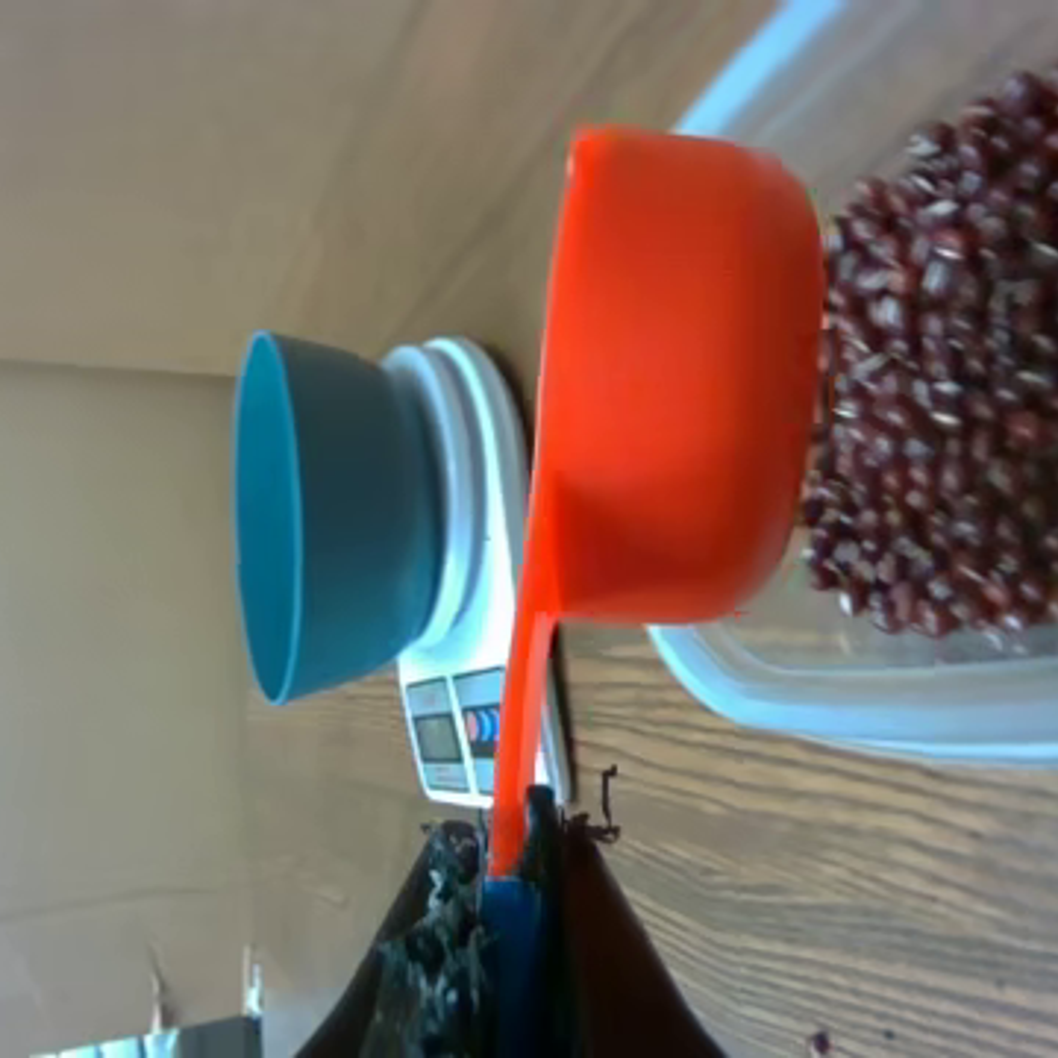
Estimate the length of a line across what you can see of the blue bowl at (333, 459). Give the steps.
Real size: about 13.8 cm
Edge pixels: (336, 351), (336, 683)
Apparent size = 683 - 351 = 332 px
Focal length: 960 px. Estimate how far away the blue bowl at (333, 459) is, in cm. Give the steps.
Distance = focal length * real size / apparent size = 960 * 13.8 / 332 = 39.9 cm
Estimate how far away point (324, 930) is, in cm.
78.4
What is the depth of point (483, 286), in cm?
46.2
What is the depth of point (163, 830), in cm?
112.0
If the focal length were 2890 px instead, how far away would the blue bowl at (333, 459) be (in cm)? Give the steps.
Distance = focal length * real size / apparent size = 2890 * 13.8 / 332 = 120.1 cm
